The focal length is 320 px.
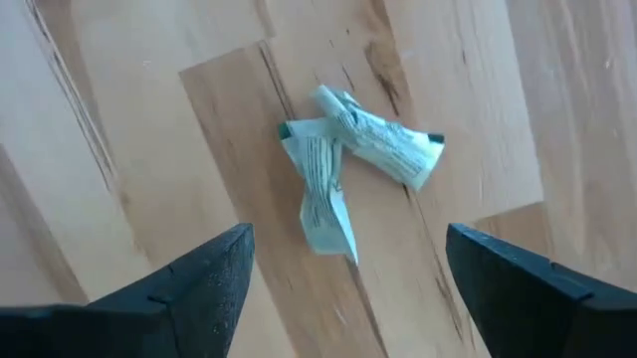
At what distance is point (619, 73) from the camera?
0.414ft

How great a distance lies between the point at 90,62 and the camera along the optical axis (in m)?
0.14

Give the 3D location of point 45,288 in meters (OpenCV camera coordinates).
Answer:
(-0.140, 0.055, 0.161)

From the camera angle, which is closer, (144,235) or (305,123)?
(305,123)

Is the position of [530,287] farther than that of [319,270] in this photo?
No

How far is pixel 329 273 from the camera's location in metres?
0.15

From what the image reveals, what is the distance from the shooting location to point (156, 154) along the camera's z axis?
0.14 m

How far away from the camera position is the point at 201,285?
0.230ft

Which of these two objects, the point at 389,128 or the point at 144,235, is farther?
the point at 144,235

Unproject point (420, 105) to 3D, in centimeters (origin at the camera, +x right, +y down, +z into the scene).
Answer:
(4.0, -3.0, 13.3)

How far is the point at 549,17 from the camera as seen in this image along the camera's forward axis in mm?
123

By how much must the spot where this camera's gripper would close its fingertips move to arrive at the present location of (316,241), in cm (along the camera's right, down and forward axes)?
(-1.4, 0.8, 3.3)

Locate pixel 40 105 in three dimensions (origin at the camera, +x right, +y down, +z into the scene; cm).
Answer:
(-12.4, -3.2, 14.0)

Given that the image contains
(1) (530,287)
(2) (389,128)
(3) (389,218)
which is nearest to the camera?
(1) (530,287)

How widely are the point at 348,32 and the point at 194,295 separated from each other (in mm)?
109

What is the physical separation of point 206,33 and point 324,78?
51 millimetres

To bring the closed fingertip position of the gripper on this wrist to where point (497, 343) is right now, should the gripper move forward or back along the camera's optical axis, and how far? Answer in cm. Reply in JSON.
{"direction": "back", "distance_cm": 2.8}

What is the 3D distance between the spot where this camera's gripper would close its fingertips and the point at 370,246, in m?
0.04

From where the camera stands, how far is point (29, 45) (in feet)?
0.44

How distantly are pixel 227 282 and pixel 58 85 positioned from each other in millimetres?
125

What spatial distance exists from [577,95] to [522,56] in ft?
0.09

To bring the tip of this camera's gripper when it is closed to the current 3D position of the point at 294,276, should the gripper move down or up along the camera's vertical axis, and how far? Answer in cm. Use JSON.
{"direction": "down", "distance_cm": 2.7}

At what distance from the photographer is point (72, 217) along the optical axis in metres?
0.15

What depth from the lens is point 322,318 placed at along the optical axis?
15.6 cm

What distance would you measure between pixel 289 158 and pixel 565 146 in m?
0.12

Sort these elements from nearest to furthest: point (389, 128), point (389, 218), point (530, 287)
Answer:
point (530, 287)
point (389, 128)
point (389, 218)

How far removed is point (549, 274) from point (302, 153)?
9.0 centimetres
